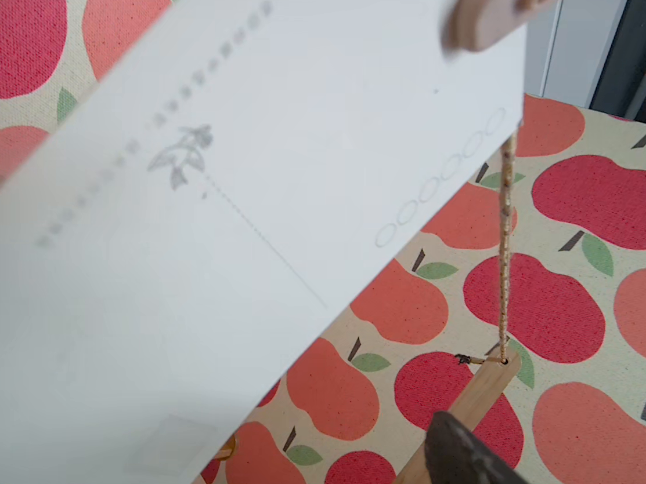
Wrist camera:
Find out if the spot at pixel (644, 219) is farther than 13 inches from the camera
Write 1 for yes and 0 for no.
1
Find out if the spot at pixel (495, 97) is farther than 3 inches from the camera
Write 1 for yes and 0 for no.
1
Find out if the spot at pixel (472, 455) is farther than 1.5 inches from the camera
Write 1 for yes and 0 for no.
1
Find out if the spot at pixel (180, 48) is farther than 5 inches from the camera
Write 1 for yes and 0 for no.
0
